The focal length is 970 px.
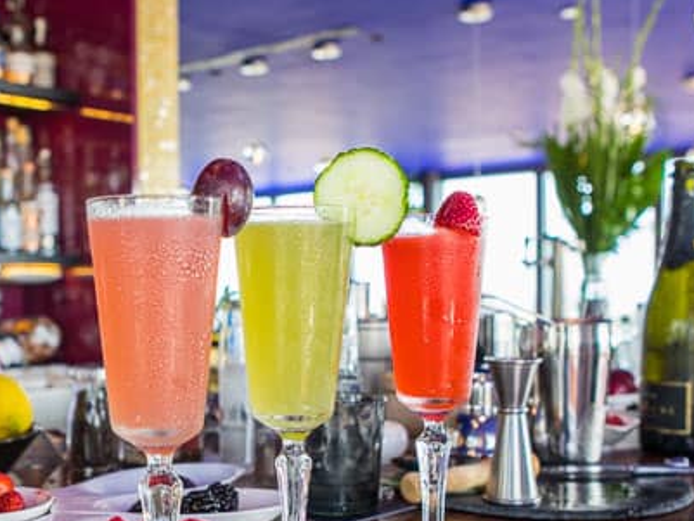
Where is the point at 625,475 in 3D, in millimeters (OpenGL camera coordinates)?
(412, -321, -1484)

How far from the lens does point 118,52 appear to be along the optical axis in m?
3.74

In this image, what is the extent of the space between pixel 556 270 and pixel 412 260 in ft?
4.13

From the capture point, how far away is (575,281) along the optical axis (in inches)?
89.6

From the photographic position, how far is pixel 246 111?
31.5 ft

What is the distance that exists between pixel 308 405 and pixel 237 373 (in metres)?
0.69

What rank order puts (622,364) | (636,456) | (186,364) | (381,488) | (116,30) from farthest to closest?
(116,30)
(622,364)
(636,456)
(381,488)
(186,364)

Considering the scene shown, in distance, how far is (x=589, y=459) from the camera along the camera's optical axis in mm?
1549

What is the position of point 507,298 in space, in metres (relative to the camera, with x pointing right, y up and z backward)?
(0.23, -0.06, -1.46)

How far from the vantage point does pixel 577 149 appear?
2.72m

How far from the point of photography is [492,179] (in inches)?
563

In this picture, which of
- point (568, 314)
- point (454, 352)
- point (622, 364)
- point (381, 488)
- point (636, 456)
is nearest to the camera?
point (454, 352)

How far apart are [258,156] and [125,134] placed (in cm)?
719

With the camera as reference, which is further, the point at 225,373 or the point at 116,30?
the point at 116,30

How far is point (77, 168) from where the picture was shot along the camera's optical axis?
3725mm

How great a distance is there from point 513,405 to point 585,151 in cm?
154

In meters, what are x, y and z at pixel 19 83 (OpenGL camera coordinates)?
(-1.14, 0.62, -3.35)

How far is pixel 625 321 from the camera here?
2882 millimetres

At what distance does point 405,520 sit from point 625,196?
1.64 m

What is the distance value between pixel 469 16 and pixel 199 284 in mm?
6120

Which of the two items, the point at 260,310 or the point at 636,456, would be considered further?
the point at 636,456

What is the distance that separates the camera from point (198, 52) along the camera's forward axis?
7470 millimetres
